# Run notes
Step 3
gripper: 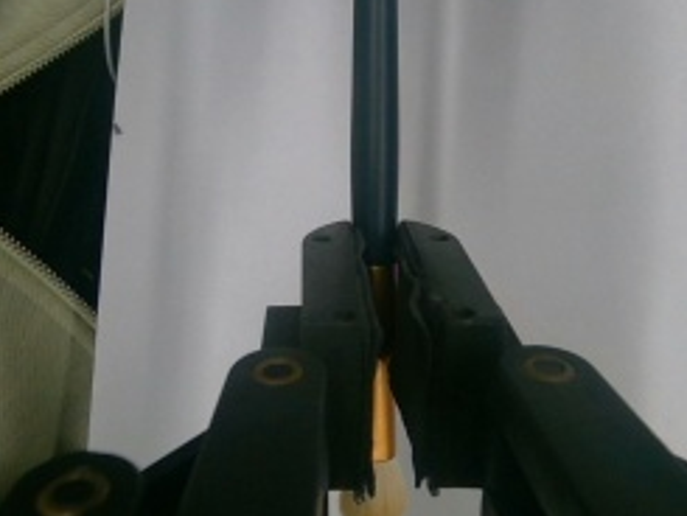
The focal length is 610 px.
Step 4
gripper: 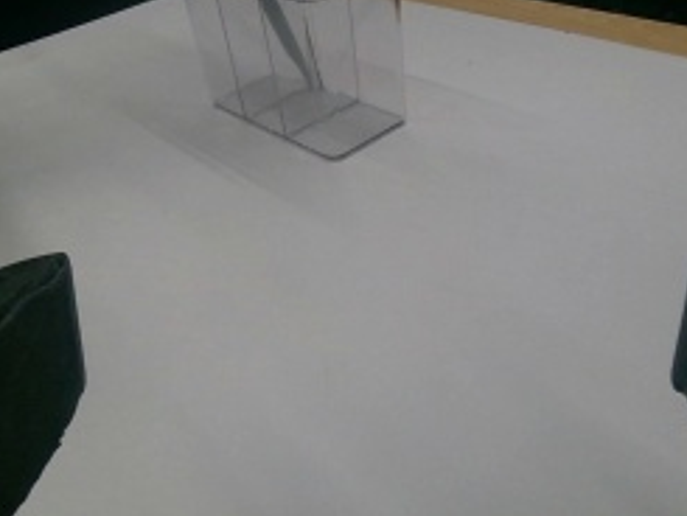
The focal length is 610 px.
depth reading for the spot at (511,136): 0.33 metres.
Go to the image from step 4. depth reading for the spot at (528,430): 0.19 metres.
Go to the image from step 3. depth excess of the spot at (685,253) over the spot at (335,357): 0.14 metres.
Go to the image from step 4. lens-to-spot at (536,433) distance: 0.19 metres.
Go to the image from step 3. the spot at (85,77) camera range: 0.23 metres.
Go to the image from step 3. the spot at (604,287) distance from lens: 0.21 metres.
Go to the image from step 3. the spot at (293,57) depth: 0.20 metres.
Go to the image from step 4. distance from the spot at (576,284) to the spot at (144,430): 0.17 metres.
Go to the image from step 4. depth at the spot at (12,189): 0.34 metres.
